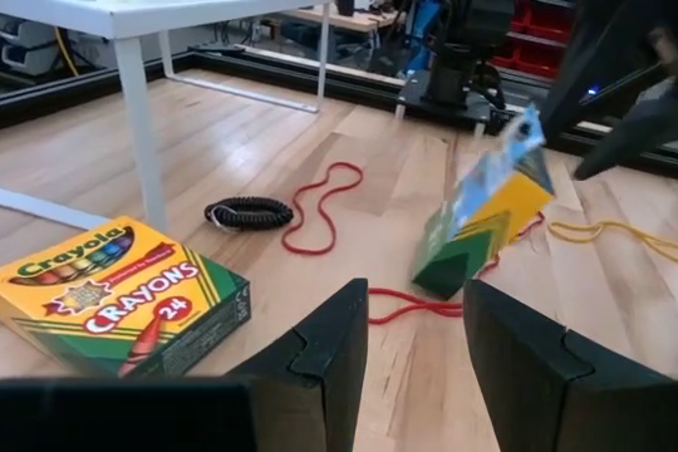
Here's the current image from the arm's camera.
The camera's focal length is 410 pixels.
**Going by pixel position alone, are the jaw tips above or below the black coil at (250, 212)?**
below

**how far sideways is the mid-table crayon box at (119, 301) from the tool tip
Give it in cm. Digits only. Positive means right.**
-13.0

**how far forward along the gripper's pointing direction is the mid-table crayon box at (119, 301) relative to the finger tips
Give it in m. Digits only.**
0.065

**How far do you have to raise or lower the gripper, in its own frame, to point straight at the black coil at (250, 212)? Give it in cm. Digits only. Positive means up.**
-3.4

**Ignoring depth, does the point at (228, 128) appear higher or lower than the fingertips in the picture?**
higher

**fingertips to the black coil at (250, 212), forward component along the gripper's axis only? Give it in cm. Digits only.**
18.5

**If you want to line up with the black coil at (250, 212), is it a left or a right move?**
left

